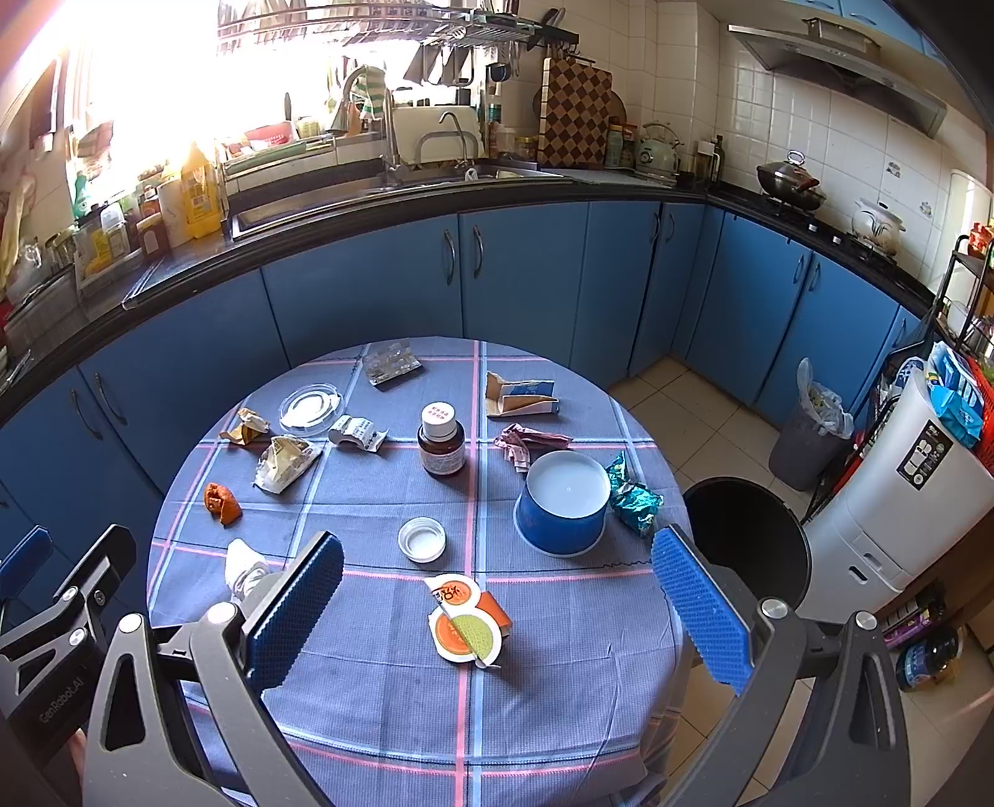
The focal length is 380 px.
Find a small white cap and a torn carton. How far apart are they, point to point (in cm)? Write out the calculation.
Small white cap: at (436, 416), depth ≈ 33.5 cm
Torn carton: at (509, 399), depth ≈ 42.3 cm
Offset across the image ≈ 7.0 cm
Depth offset = 42.3 − 33.5 = 8.8 cm
Distance = √(offset across the image² + depth offset²) = √(7.0² + 8.8²) = 11.2 cm
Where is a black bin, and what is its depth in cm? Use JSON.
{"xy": [743, 527], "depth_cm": 47.4}
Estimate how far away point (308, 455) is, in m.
0.377
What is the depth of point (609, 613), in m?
0.270
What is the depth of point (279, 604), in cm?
7.1
